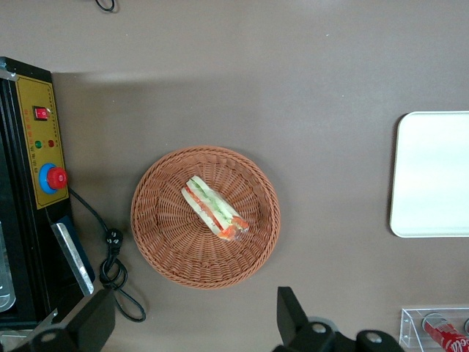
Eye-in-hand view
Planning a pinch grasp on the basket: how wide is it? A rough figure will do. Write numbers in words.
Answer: Twenty-nine centimetres
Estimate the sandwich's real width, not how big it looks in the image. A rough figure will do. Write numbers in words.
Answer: Five centimetres
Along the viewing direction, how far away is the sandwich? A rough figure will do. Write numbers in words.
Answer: Fifty centimetres
